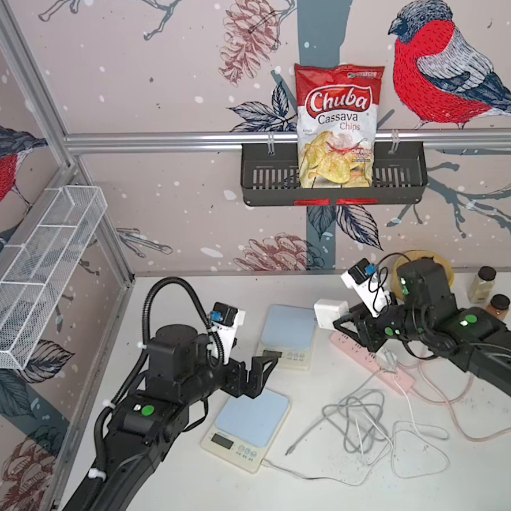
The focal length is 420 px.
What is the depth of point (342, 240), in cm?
120.5
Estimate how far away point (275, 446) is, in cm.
90.0
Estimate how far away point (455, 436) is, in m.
0.916
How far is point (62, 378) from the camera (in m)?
0.964
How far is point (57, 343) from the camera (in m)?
0.953
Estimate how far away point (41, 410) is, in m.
0.890
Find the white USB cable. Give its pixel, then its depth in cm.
(364, 482), 85.3 cm
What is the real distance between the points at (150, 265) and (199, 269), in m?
0.141
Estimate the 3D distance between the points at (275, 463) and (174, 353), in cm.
43.0
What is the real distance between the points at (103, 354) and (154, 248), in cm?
32.9
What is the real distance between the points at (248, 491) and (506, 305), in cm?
73.7
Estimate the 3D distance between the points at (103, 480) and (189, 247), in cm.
84.7
